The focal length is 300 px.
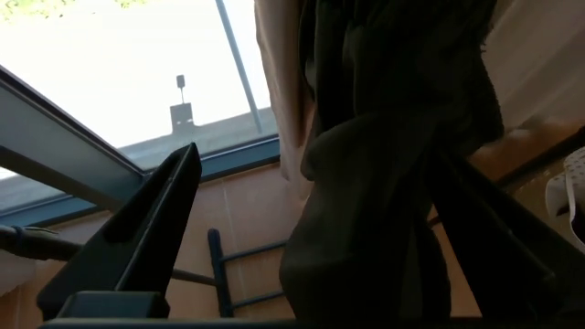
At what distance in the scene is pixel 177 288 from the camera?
1.08 meters

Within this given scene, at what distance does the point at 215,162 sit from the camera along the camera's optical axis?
121.8 cm

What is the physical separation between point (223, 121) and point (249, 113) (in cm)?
9.9

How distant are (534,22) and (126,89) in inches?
38.83

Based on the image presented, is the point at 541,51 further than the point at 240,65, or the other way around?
the point at 240,65

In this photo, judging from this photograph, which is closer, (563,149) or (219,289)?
(563,149)

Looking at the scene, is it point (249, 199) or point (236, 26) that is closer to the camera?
point (236, 26)

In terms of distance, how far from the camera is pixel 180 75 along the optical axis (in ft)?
2.75

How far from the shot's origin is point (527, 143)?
1236mm

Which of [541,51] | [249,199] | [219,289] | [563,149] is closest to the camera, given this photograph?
[563,149]

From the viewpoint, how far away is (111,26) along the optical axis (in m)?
0.66

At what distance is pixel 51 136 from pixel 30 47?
22.1 cm

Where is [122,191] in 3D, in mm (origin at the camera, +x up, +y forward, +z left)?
(-91, 1020, 577)

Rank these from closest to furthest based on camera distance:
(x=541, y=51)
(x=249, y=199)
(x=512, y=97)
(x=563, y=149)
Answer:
(x=563, y=149)
(x=541, y=51)
(x=512, y=97)
(x=249, y=199)

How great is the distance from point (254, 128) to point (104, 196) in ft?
1.84

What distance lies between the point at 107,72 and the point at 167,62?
5.80 inches

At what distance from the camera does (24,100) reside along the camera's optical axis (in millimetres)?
687

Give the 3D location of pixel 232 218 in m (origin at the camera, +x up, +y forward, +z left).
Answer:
(-0.212, 1.175, 0.229)

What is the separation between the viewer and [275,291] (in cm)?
104.9

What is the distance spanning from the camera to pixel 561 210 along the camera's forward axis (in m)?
0.78

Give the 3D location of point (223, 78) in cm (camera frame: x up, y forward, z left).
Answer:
(26.3, 90.2, 20.4)

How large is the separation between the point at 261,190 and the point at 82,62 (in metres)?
0.73

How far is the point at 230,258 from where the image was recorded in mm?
1094
